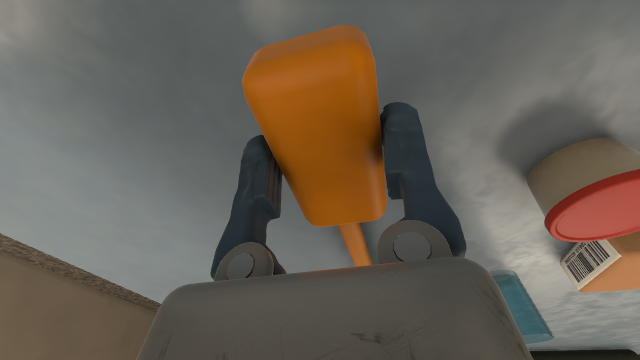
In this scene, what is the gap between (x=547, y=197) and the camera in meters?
0.25

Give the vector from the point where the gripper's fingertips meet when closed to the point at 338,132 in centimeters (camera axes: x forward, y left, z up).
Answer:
(-2.6, -0.3, -0.1)

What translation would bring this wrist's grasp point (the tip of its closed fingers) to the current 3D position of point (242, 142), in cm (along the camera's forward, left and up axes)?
(13.4, 8.5, 1.9)

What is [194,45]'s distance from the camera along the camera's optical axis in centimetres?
18.9

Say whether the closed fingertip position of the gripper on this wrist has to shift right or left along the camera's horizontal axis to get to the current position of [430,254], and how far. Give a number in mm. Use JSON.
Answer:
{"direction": "right", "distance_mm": 23}

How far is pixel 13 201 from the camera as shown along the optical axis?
34.0cm

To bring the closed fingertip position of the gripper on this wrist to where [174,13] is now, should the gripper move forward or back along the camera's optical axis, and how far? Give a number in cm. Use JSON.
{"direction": "forward", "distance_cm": 5.2}

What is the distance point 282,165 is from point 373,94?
0.162 ft

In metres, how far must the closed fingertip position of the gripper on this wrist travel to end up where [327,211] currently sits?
0.04

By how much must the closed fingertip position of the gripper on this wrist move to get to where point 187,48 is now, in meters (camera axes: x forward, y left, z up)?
(0.069, 0.108, 0.083)

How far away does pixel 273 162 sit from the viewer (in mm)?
115

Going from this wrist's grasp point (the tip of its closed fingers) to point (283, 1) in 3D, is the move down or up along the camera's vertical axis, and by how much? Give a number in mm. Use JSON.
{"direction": "up", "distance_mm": 102}

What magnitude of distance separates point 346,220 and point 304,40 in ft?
0.30

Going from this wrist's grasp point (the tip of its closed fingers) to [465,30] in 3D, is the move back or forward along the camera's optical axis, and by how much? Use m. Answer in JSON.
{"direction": "forward", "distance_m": 0.055}

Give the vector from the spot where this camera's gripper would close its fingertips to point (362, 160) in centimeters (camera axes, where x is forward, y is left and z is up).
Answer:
(-1.6, -1.4, -1.2)

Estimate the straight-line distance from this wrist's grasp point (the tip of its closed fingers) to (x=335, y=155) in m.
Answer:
0.02

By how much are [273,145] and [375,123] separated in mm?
43

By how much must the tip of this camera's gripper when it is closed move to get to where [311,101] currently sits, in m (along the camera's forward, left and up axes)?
(-0.036, 0.007, 0.008)

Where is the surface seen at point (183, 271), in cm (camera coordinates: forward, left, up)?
(49.9, 28.0, -18.8)

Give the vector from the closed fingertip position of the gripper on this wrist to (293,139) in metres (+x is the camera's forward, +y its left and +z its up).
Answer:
(-0.023, 0.015, -0.004)
